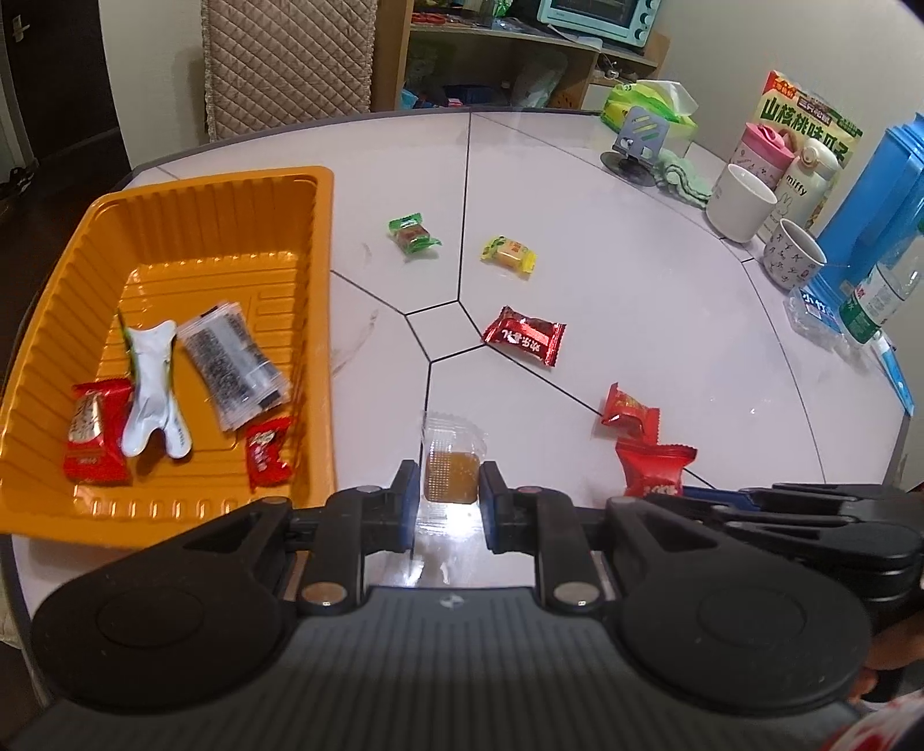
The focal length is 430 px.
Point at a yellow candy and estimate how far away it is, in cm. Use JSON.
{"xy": [510, 253], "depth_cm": 35.3}
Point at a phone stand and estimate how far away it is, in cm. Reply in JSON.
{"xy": [636, 145], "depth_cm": 47.9}
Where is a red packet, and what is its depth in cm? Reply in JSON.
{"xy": [523, 335], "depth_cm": 30.2}
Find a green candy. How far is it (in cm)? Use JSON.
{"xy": [413, 234], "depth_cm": 34.4}
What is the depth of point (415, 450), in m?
0.256
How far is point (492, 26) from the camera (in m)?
0.832
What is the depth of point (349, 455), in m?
0.248
